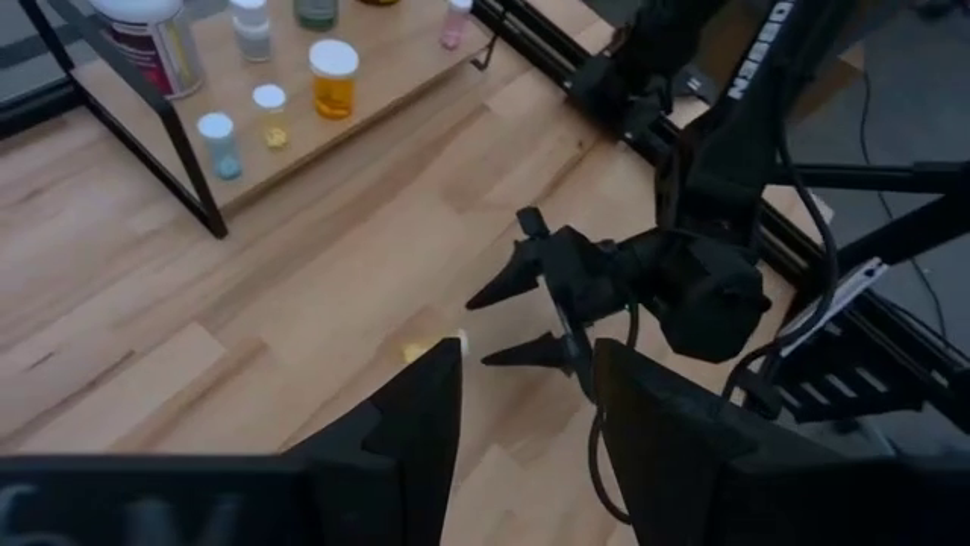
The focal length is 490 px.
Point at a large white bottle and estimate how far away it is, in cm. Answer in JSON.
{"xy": [149, 29], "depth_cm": 39.6}
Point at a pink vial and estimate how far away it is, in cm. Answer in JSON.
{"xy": [452, 43], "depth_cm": 59.7}
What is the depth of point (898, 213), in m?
2.29
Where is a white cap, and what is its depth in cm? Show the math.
Pixel: (335, 59)
Edges: (309, 59), (358, 59)
Span in pixels = 358 - 309 = 49 px
True span ~ 4.4 cm
Distance = focal length * true span / span in pixels = 490 * 4.4 / 49 = 44.0 cm
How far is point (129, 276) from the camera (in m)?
0.43
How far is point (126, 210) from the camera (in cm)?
45.6
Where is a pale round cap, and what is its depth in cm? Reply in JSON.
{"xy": [214, 122], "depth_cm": 40.0}
